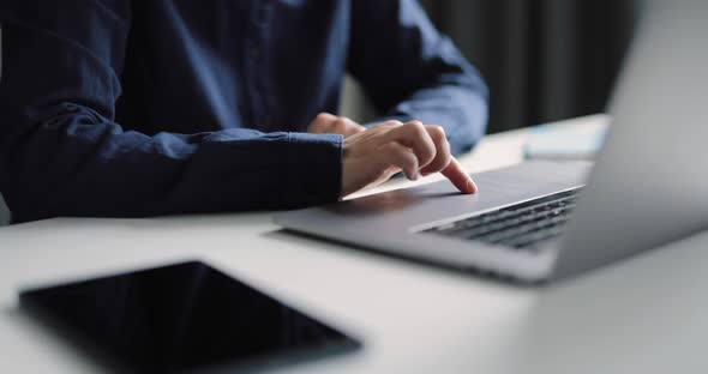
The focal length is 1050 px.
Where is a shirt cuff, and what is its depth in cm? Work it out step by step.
Position in the image: (313, 169)
Edge pixels: (303, 206), (321, 134)
Size in the image = sqrt((321 - 303)**2 + (206 - 134)**2) = 74 px
Real size ~ 8.4 cm
Distance = focal length * real size / size in the image = 1050 * 8.4 / 74 = 119.2 cm
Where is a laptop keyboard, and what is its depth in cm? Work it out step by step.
Position in the image: (516, 222)
Edge pixels: (424, 231), (571, 211)
Size in the image = sqrt((571 - 424)**2 + (231 - 211)**2) = 148 px
Real size ~ 14.2 cm
Distance = focal length * real size / size in the image = 1050 * 14.2 / 148 = 100.7 cm
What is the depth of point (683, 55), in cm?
84.8
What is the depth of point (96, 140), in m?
1.212
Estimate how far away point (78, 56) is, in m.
1.288
